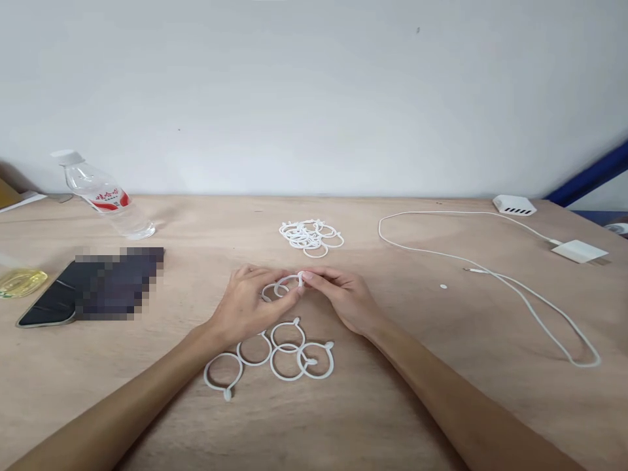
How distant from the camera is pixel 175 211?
1.536 feet

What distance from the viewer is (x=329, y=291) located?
0.259 m

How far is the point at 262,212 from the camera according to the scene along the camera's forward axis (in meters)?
0.493

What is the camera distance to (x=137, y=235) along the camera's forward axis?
376mm

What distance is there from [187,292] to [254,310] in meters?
0.158

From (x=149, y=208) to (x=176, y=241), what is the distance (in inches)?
8.23

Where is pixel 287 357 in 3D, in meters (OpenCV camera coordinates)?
(-0.034, 0.197, 0.247)

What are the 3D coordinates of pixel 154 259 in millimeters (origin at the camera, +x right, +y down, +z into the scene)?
(-306, 62, 334)

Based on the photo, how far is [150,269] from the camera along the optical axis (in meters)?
0.325

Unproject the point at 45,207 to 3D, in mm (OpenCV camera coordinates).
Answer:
(-748, -105, 414)

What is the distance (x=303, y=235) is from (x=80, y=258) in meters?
0.404

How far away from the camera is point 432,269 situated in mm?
402

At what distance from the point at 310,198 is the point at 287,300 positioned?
0.420 meters

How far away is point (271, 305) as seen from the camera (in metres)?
0.227

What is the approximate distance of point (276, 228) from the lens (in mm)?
447

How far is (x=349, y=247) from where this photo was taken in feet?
1.400

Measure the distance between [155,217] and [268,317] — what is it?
443mm
